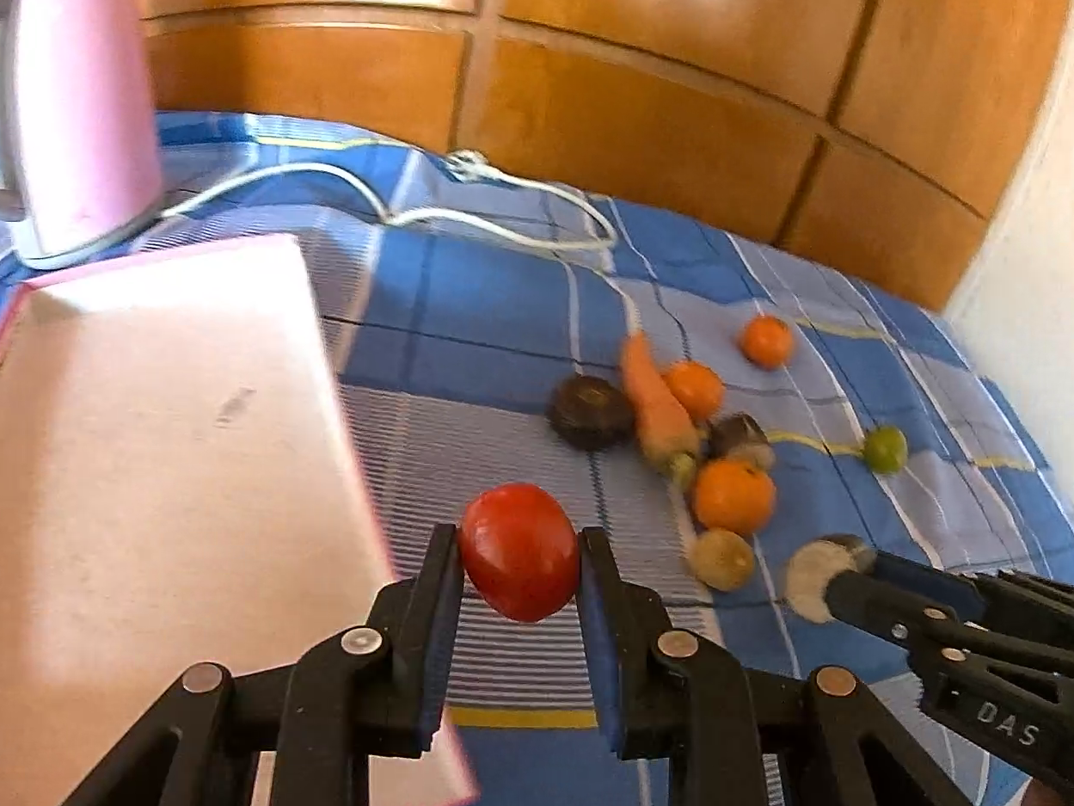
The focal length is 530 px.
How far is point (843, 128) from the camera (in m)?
0.460
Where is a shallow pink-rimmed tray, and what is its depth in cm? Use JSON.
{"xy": [150, 499], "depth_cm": 17.6}
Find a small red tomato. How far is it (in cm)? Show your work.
Pixel: (518, 541)
Opposite edges: (485, 492), (556, 610)
Span in the image = sqrt((556 - 485)^2 + (610 - 492)^2) = 138 px
Real span ≈ 3.1 cm
Depth = focal length * real span / span in the image = 530 * 3.1 / 138 = 11.9 cm
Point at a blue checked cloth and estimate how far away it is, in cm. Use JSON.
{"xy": [451, 335], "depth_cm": 29.9}
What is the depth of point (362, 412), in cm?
24.3
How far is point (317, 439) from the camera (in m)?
0.219
